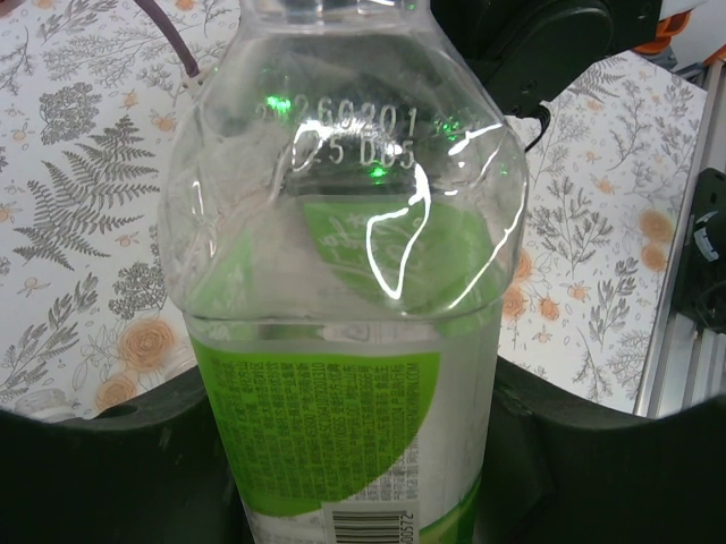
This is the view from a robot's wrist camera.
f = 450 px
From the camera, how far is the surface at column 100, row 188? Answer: Around 383 millimetres.
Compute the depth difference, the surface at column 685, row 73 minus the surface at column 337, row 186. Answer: Depth difference is 559 millimetres.
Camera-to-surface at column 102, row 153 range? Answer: I'd say 396 millimetres.
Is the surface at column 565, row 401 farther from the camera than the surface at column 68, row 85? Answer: No.
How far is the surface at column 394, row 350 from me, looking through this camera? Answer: The camera is 61 millimetres from the surface at column 394, row 350.
